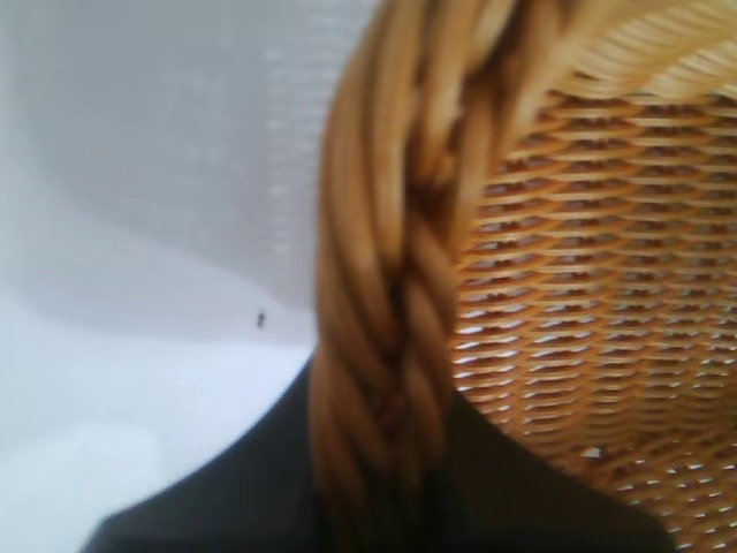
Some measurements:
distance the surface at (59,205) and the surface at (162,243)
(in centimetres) approx 3 cm
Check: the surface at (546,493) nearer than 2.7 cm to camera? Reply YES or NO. NO
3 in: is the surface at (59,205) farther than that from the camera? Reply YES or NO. YES
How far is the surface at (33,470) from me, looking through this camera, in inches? Roughly 9 in from the viewpoint.
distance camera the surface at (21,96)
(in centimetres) Roughly 17 cm.
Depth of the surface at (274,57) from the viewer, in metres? About 0.18 m from the camera.
